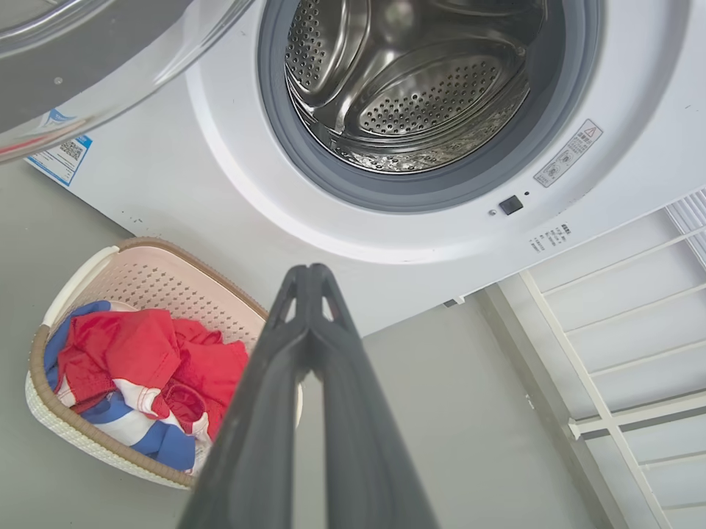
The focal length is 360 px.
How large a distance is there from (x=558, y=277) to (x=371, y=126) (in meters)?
1.662

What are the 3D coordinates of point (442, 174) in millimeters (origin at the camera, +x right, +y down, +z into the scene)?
(117, -120, 488)

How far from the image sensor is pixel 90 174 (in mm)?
473

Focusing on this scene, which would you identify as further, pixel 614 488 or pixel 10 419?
pixel 614 488

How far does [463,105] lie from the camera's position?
0.445 meters

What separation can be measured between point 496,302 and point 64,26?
1.881 meters

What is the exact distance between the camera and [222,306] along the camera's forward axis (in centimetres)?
52.2

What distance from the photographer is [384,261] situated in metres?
0.549

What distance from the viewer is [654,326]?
161.7 centimetres

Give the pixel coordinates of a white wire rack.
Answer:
[691, 308]

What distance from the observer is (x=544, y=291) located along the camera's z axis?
1.861 metres

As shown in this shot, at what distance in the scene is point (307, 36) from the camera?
388mm

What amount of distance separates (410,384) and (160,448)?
0.772 metres

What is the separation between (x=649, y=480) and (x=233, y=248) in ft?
6.921

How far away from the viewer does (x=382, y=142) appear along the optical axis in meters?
0.481

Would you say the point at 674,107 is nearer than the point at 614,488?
Yes

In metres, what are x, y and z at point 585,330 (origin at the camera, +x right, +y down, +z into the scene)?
(1.073, 0.305, 1.776)

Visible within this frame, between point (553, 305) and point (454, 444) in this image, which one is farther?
point (553, 305)
